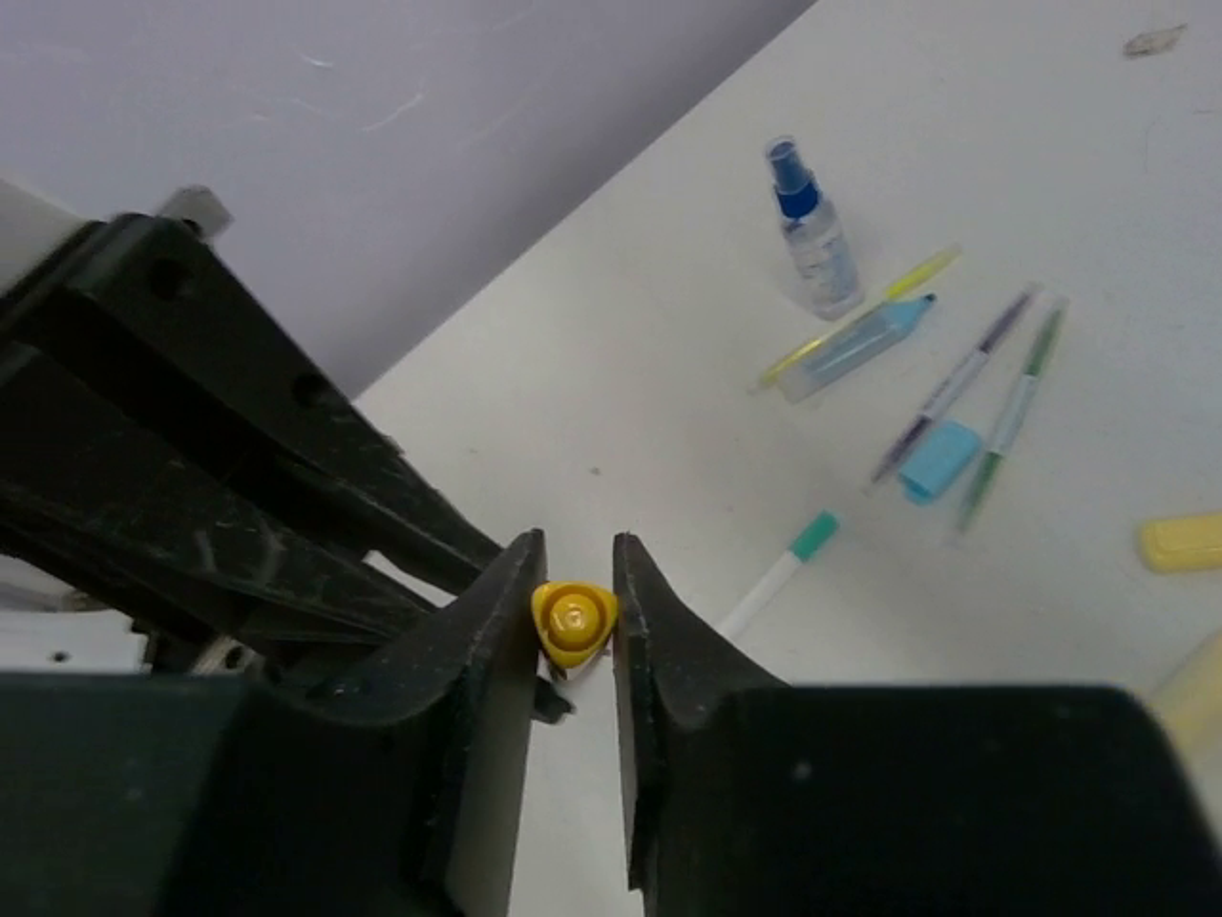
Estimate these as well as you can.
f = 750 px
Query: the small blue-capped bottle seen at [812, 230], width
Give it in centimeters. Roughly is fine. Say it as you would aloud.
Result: Three centimetres.
